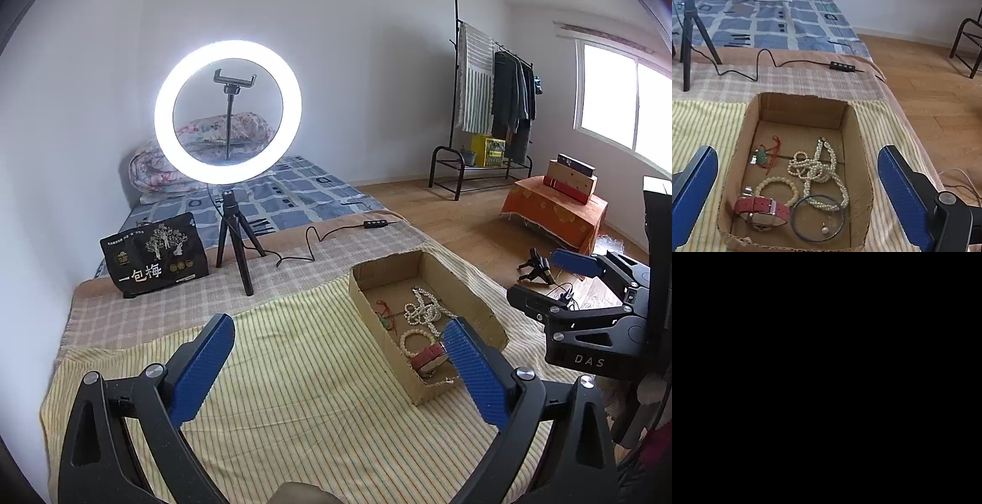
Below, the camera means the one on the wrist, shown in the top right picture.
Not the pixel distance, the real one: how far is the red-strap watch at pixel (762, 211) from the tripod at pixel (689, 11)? 43.2 cm
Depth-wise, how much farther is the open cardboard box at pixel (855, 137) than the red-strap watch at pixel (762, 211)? 13.2 cm
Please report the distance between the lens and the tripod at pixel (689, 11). 42.2 cm
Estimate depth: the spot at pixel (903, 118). 55.9 cm
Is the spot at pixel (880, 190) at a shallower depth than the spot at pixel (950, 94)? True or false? True
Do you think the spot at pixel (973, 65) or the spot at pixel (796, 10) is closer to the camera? The spot at pixel (796, 10)
